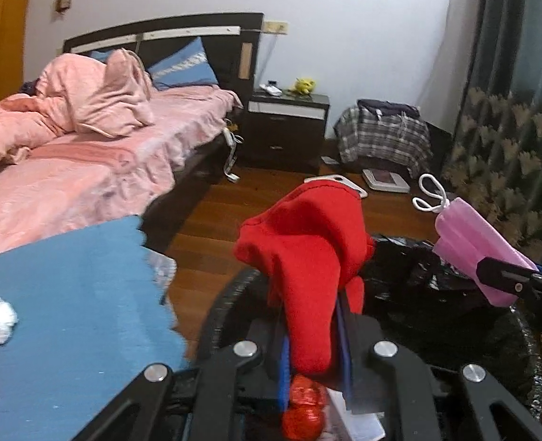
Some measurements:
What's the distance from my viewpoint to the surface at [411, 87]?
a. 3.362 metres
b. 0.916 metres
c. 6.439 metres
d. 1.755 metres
d. 1.755 metres
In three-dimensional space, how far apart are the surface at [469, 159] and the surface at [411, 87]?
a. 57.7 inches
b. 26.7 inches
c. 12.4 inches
b. 26.7 inches
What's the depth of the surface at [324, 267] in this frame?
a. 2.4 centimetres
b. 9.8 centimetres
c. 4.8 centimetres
b. 9.8 centimetres
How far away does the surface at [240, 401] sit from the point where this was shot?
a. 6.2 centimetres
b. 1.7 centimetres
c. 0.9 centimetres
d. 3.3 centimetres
a. 6.2 centimetres
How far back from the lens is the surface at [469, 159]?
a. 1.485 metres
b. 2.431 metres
a. 1.485 metres
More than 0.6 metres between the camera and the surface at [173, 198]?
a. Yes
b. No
a. Yes
